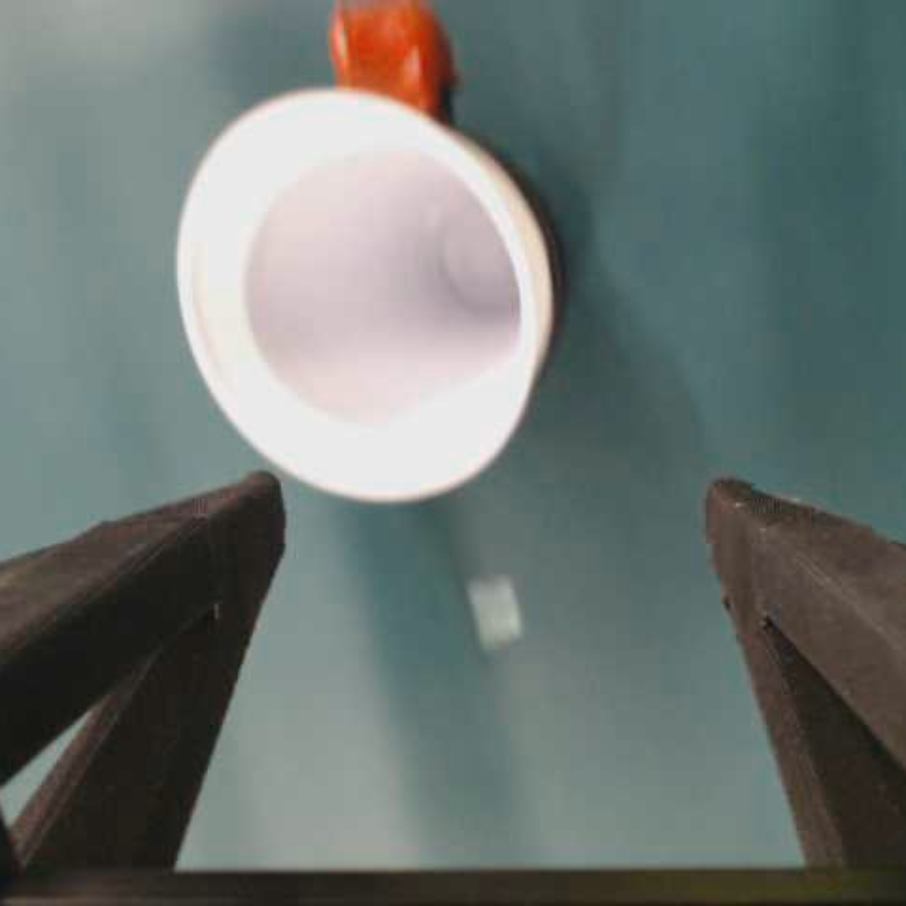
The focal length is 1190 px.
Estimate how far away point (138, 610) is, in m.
0.086
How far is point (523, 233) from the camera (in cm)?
22.5
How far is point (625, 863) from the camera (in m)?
0.343
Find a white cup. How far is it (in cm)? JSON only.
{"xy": [365, 268], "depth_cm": 28.0}
